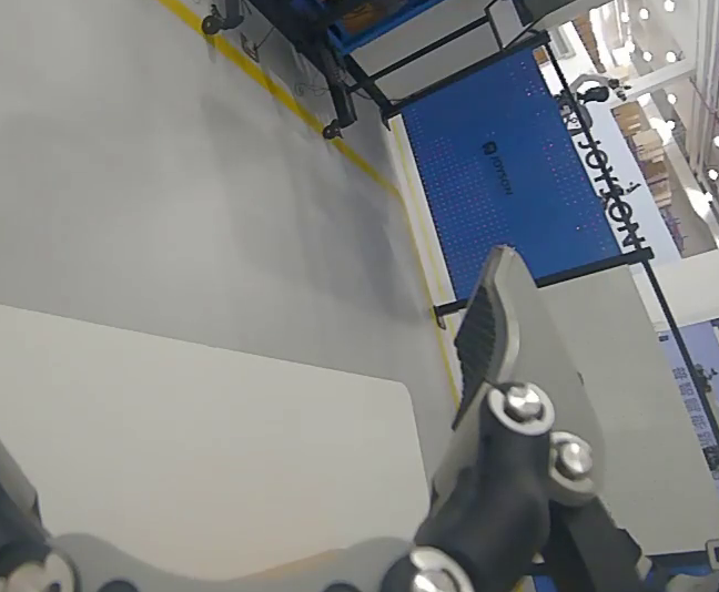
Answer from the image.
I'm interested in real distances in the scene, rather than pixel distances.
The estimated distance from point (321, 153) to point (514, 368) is 2.64 m.
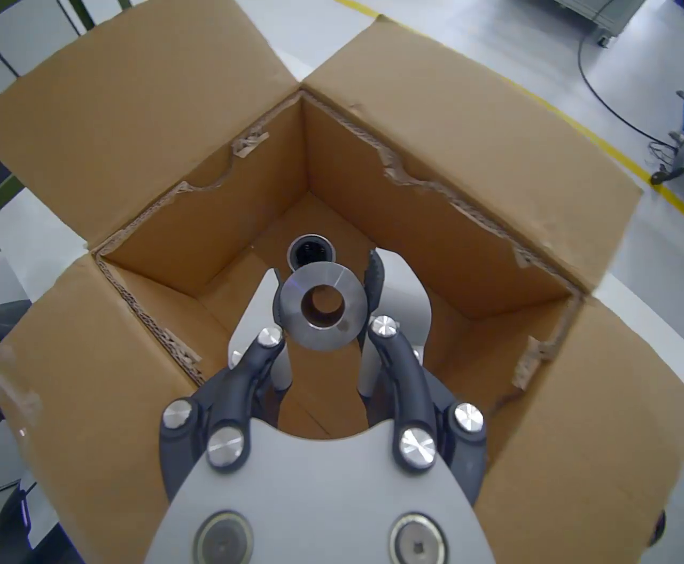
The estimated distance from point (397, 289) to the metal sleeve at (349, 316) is 0.02 m.
